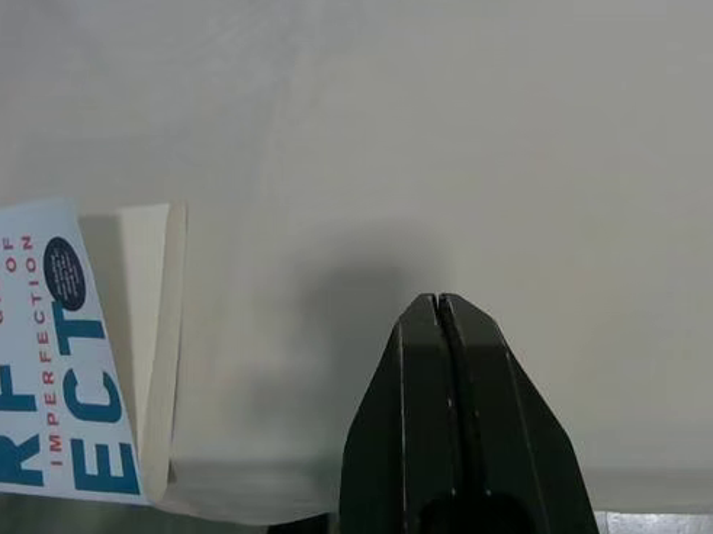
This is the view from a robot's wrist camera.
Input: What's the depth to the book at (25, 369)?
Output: 11.1 in
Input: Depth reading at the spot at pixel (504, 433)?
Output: 2.8 in
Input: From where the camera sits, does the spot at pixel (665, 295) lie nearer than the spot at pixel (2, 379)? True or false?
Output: true
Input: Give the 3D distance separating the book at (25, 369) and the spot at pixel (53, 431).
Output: 1.2 in
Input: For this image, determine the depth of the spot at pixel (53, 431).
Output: 11.1 in
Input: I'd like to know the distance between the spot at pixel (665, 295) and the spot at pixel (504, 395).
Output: 7.3 in
